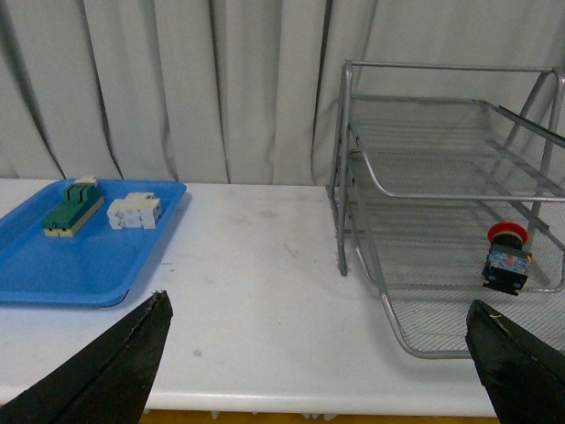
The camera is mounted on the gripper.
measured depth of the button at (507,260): 35.7 centimeters
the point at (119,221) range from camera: 60.2 centimeters
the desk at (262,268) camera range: 52.7 centimeters
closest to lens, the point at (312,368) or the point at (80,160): The point at (312,368)
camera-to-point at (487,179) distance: 67.4 centimeters
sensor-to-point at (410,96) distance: 64.6 centimeters
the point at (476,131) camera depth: 67.5 centimeters
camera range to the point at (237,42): 60.3 centimeters
